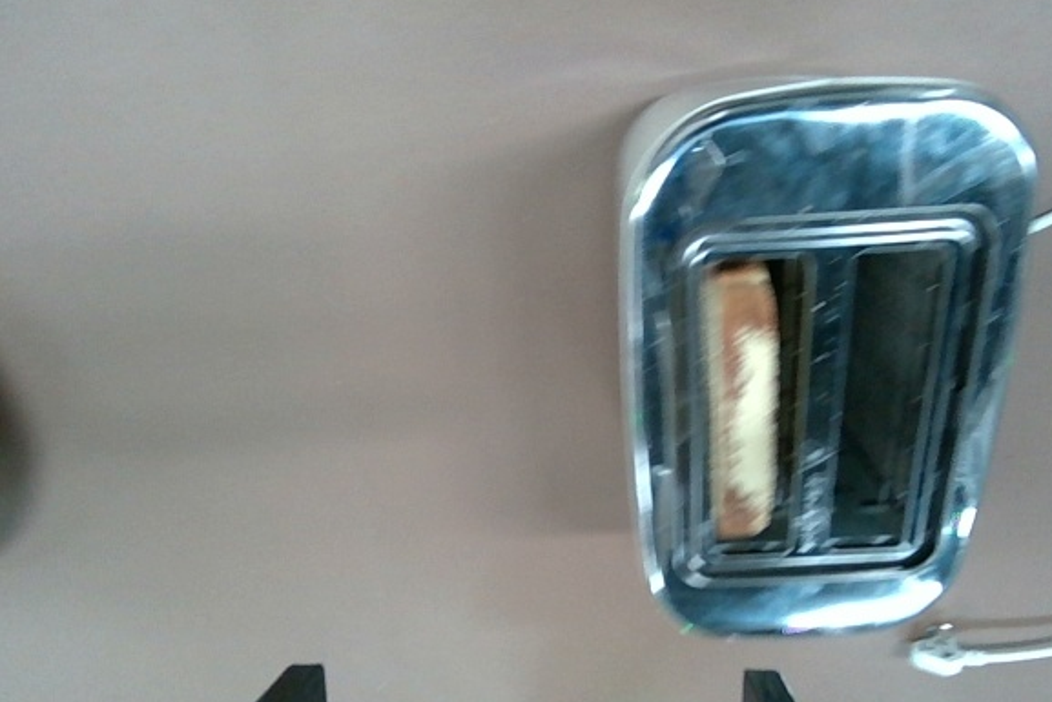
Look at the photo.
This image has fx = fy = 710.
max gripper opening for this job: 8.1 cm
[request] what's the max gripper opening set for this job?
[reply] 8.1 cm
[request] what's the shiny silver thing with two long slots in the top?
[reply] it's a toaster.
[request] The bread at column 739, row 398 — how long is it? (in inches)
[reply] 4.1 in
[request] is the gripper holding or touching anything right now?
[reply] no, the gripper's jaws are open and not holding anything.
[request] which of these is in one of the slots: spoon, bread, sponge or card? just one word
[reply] bread
